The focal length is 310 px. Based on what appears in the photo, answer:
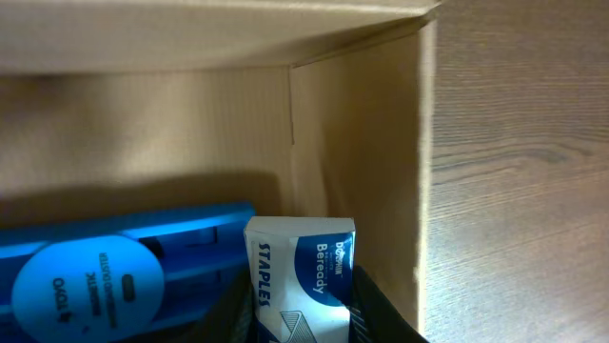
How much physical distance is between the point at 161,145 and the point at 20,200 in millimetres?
62

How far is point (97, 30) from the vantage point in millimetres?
76

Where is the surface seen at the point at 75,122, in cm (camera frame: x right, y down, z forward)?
(-10.1, -2.2, 13.5)

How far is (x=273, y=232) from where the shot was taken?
0.245 ft

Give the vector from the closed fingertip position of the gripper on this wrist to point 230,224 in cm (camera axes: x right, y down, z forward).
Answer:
(-3.4, -0.9, 5.1)

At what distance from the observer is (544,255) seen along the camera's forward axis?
0.29m

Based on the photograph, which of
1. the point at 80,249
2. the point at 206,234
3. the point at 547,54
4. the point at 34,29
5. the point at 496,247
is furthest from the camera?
the point at 496,247

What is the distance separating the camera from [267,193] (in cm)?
17.5

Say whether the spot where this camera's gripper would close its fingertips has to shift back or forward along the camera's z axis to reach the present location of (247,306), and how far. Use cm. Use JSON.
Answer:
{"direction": "back", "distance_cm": 2.1}

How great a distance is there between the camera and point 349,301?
0.247ft

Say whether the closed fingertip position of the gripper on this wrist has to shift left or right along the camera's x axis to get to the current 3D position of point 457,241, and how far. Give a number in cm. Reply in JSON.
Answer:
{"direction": "right", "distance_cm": 12.1}

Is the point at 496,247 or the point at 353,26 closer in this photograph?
the point at 353,26

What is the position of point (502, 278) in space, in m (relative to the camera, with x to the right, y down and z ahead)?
(0.179, 0.096, 0.277)

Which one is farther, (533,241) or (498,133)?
(533,241)

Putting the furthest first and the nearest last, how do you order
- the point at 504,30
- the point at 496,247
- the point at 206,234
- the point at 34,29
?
the point at 496,247 → the point at 504,30 → the point at 206,234 → the point at 34,29

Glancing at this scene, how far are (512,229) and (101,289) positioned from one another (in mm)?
299

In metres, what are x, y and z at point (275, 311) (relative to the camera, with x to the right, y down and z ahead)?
(-0.007, 0.033, 0.074)

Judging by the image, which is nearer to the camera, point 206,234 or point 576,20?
point 206,234

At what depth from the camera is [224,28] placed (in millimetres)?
80

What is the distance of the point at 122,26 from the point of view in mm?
73

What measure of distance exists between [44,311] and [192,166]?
8.2 cm

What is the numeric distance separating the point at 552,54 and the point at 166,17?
288mm

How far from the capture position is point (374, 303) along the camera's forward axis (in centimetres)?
6.9

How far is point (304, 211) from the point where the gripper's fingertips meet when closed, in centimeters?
8.4

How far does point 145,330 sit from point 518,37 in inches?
11.60

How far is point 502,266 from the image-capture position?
0.27 meters

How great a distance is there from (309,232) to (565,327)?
421 millimetres
